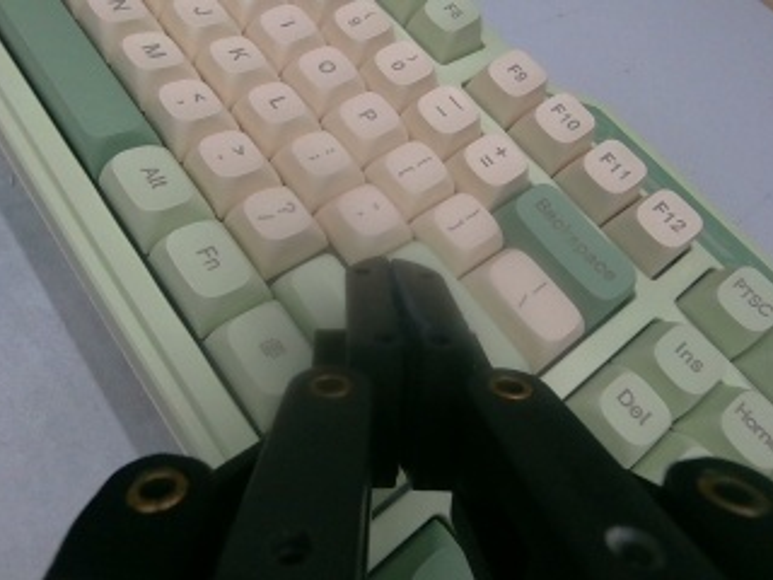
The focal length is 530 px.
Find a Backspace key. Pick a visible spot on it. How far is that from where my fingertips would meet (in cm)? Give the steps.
Where the fingertips would meet: at (388, 320), depth ≈ 11.2 cm
Backspace key: at (566, 247), depth ≈ 12.5 cm
Ahead = object depth − fingertip depth = 12.5 − 11.2 = 1.3 cm
Right of the fingertips ≈ 4.4 cm
Down from the fingertips ≈ -1.7 cm
Distance = √(ahead² + right² + down²) = √(1.3² + 4.4² + (-1.7)²) = 4.9 cm
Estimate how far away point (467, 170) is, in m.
0.132
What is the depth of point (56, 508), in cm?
10.5
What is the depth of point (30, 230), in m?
0.132
